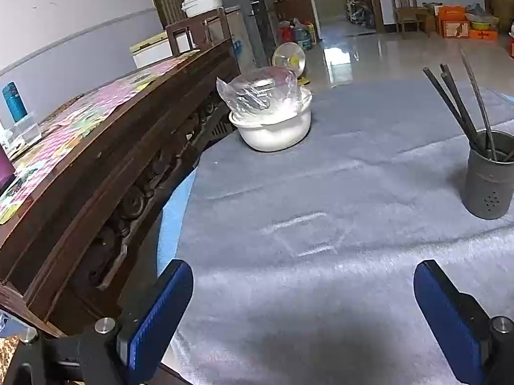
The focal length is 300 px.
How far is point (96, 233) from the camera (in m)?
0.368
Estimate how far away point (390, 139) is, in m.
0.555
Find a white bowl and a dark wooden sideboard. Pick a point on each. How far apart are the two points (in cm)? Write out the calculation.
White bowl: pixel (267, 138), depth ≈ 57.8 cm
Dark wooden sideboard: pixel (56, 265), depth ≈ 28.5 cm
Difference in the image plane ≈ 32.2 cm
Depth difference = 57.8 - 28.5 = 29.3 cm
Straight-line distance = √(difference in the image plane² + depth difference²) = √(32.2² + 29.3²) = 43.5 cm
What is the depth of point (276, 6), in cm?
375.8
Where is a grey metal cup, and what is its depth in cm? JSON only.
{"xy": [490, 182], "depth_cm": 31.4}
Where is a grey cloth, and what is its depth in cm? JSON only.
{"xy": [302, 327], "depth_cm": 29.7}
